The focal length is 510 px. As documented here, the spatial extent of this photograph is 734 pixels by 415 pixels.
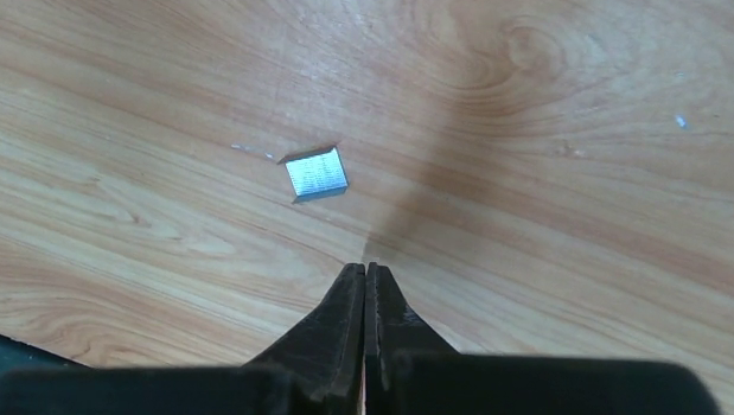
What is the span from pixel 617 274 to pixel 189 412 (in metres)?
0.135

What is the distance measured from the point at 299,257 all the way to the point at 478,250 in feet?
0.182

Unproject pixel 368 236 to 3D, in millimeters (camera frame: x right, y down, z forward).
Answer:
(0, 9, 152)

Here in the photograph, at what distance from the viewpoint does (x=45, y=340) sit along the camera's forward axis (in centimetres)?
20.7

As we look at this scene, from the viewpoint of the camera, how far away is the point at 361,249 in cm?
15.5

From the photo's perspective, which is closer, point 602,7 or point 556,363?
point 556,363

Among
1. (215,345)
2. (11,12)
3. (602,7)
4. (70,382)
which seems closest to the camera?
(70,382)

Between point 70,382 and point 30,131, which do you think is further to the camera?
point 30,131

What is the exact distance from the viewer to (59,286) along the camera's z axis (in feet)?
0.625

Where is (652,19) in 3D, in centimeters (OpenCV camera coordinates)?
(6.3, -4.2, 11.3)

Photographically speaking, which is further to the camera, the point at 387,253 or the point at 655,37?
the point at 387,253

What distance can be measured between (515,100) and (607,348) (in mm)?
81

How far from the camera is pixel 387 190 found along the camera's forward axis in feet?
0.473

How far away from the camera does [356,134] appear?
13.9cm

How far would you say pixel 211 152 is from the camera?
0.496 feet

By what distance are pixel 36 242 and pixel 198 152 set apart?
0.269 ft

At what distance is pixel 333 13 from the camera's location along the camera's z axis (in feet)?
0.416

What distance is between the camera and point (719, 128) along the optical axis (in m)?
0.119

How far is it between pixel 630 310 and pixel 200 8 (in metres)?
0.144

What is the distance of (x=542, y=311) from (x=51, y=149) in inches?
6.40

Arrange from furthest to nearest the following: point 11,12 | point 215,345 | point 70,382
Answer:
point 215,345, point 11,12, point 70,382

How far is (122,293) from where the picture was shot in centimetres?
18.5

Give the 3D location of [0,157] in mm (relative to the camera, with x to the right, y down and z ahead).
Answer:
(-123, -17, 170)
